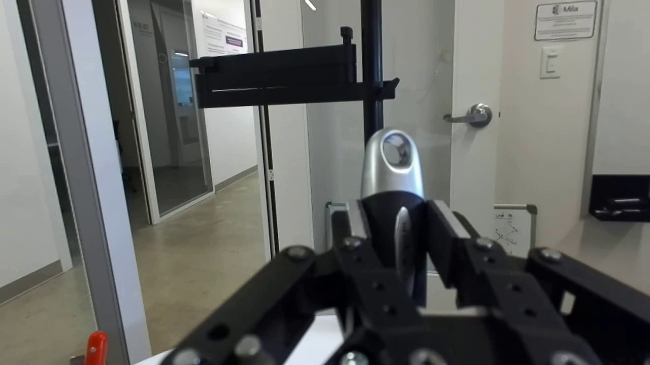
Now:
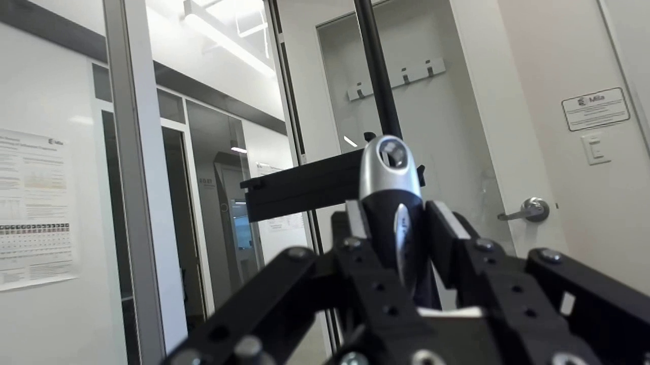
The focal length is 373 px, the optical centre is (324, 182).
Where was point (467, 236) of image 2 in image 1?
on the gripper
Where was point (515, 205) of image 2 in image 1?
[462, 109]
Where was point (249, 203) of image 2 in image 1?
[199, 86]
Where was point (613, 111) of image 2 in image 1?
[581, 26]
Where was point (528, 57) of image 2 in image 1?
out of view
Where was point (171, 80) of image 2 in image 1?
out of view
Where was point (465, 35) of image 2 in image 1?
out of view
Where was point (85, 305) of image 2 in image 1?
[4, 151]
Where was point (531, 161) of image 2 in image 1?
[490, 67]
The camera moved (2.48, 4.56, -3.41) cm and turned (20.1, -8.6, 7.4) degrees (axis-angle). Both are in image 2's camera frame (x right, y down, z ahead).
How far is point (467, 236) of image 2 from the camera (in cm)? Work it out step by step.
Same point in image 1: it moves with the camera, so can't triangulate
Depth ≈ 13.6 cm
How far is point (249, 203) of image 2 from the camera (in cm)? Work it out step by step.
Same point in image 1: (199, 86)
Lens distortion: small
Corrected for the turn = (199, 86) rotated by (-20.1, 8.6, -7.4) degrees = (259, 232)
Disparity in y = 232 - 203 = 29 px
Pixels from centre = 232 - 182 = 50 px
Depth = (focal length × move down - pixels from centre × move ahead) / disparity = (373 × 4.56 - 50 × (-3.41)) / 29 = (1700.88 - (-170.5)) / 29 = 1871.38 / 29 = 64.5 cm
